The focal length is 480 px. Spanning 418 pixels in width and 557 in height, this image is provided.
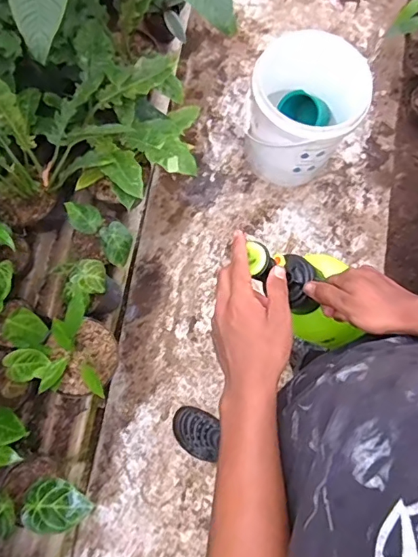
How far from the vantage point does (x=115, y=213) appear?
4.141 ft

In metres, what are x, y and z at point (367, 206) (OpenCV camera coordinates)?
(0.532, -0.243, 1.628)

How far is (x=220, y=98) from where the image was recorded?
5.519 ft

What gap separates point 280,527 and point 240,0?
188.0cm

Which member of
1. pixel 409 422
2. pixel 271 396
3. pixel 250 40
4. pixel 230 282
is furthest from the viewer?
pixel 250 40

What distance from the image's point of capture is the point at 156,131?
102.8cm

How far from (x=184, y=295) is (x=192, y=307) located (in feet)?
0.15

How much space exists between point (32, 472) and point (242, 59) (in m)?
1.48

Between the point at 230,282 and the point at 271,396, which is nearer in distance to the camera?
the point at 271,396

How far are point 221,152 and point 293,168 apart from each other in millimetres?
287

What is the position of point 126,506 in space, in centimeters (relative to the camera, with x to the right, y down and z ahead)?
(-22.4, 61.7, 133.5)

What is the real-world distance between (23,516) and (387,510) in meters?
0.85

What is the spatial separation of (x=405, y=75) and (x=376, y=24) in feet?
0.77

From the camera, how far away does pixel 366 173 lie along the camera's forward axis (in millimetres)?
1653

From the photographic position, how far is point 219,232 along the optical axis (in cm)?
154.6

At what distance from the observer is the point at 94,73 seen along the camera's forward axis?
109.7cm

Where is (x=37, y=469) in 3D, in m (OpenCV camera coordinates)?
(-0.382, 0.423, 1.084)

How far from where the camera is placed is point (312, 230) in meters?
1.58

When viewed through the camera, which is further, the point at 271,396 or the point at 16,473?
the point at 16,473

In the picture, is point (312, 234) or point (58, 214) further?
point (312, 234)

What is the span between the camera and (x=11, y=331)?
1061 mm

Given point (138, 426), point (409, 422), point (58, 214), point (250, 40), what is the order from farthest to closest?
point (250, 40) > point (138, 426) > point (58, 214) > point (409, 422)

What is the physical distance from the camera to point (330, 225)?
1582mm
